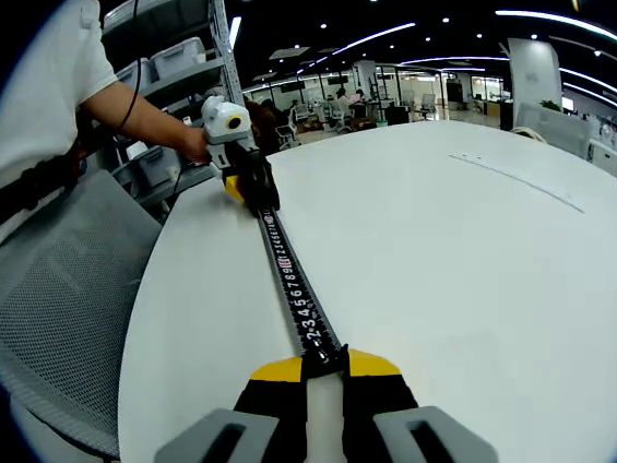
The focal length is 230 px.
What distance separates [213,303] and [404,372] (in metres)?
0.164

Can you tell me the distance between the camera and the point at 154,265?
0.915 feet

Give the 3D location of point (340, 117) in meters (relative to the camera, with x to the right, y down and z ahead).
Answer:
(0.685, -2.658, 4.862)

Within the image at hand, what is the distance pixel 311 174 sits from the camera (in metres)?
0.430

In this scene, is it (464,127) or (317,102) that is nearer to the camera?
(464,127)

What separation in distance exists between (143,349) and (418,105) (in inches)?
250.05

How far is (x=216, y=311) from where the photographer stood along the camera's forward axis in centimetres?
17.9

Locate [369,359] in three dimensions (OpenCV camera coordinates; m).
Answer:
(0.027, 0.058, 0.091)

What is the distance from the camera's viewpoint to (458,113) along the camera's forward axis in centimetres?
446.3

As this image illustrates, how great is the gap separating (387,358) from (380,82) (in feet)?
21.385

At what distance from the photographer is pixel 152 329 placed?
173 millimetres

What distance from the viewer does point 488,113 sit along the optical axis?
402.4cm

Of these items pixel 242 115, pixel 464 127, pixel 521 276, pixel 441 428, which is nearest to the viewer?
pixel 441 428

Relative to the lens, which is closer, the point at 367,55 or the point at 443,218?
the point at 443,218

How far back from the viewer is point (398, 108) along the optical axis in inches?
161.09

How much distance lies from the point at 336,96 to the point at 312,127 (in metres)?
1.094

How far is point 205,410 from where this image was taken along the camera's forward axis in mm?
103

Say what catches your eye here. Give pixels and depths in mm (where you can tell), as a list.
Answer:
- case [256, 192]: 299 mm
- mesh chair [51, 304]
